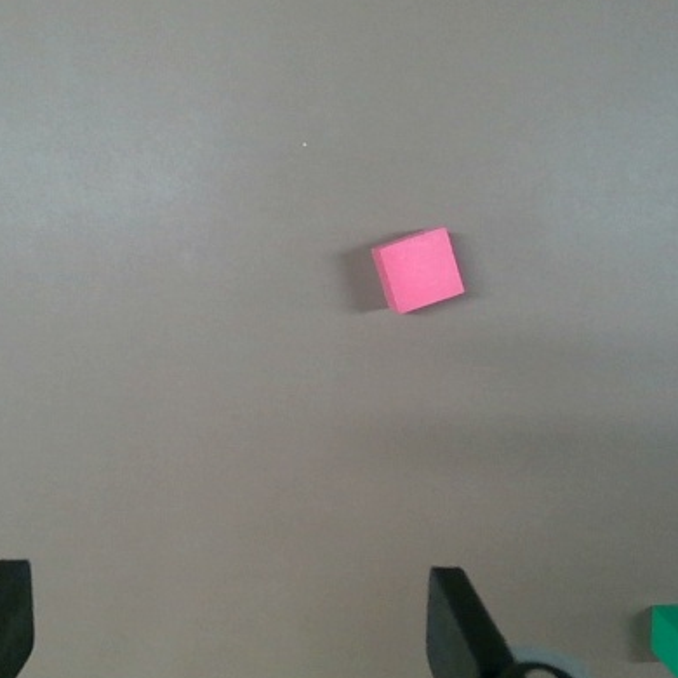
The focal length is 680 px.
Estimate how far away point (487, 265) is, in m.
0.630
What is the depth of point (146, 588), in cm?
69.3
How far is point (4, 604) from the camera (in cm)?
13.6
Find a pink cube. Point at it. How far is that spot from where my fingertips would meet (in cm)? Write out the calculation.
Where the fingertips would meet: pixel (230, 604), depth ≈ 16.4 cm
Pink cube: pixel (416, 265), depth ≈ 57.3 cm
Ahead = object depth - fingertip depth = 57.3 - 16.4 = 40.9 cm
Right of the fingertips ≈ 13.2 cm
Down from the fingertips ≈ -13.4 cm
Straight-line distance = sqrt(ahead^2 + right^2 + down^2) = sqrt(40.9^2 + 13.2^2 + (-13.4)^2) = 45.0 cm
